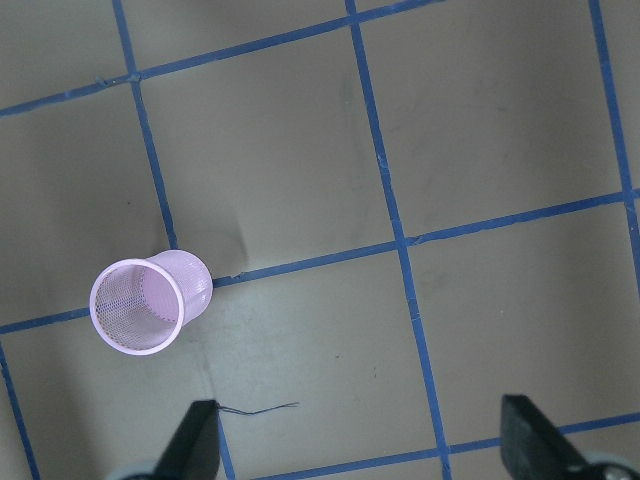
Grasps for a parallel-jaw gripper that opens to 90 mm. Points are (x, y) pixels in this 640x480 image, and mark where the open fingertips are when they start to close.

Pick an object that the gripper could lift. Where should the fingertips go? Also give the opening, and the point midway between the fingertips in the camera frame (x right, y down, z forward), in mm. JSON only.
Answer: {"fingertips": [[88, 309], [164, 300]], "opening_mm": 78, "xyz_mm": [-195, 66, 451]}

